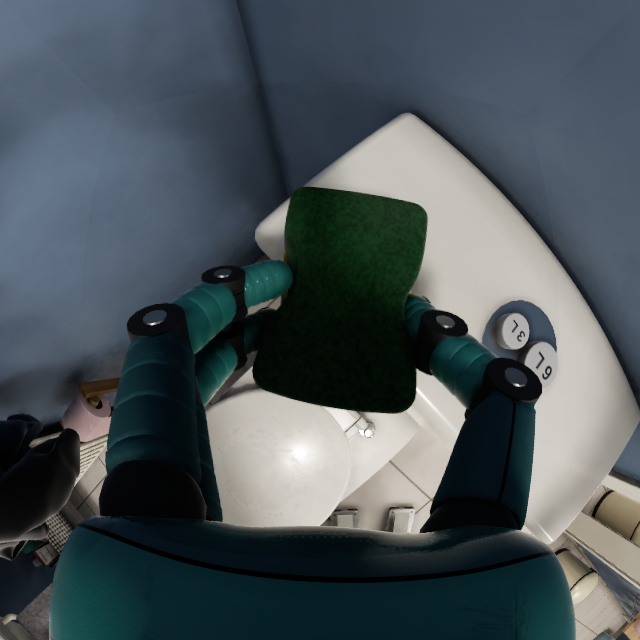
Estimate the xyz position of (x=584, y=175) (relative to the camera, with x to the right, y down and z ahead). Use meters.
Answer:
(0.163, -0.089, 0.122)

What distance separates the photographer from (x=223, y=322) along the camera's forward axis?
9.6cm

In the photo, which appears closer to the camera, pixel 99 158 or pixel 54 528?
pixel 99 158

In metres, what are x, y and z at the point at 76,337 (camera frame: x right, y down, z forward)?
(-0.470, 0.034, 0.455)

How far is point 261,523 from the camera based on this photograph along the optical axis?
1.727 ft

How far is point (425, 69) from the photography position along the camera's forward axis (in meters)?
0.16

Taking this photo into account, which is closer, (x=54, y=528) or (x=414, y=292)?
(x=414, y=292)

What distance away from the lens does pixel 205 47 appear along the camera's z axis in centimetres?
23.1

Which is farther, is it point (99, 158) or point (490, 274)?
point (99, 158)

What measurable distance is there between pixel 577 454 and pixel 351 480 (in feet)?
1.57

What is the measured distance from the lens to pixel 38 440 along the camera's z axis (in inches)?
17.98

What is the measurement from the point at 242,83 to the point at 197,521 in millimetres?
467

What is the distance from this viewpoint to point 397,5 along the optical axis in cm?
11.8

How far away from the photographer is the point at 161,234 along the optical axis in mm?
469

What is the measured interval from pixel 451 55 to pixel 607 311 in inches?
9.01

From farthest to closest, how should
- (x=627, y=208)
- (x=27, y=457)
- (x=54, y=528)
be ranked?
(x=54, y=528) → (x=27, y=457) → (x=627, y=208)

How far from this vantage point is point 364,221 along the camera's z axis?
0.418 ft

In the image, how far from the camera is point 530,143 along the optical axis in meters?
0.14

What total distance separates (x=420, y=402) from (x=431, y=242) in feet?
0.34

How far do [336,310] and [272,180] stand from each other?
586 mm

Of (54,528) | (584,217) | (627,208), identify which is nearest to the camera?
(627,208)

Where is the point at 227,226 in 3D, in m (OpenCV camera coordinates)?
(-0.204, -0.206, 0.627)

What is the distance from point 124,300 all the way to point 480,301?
1.962ft
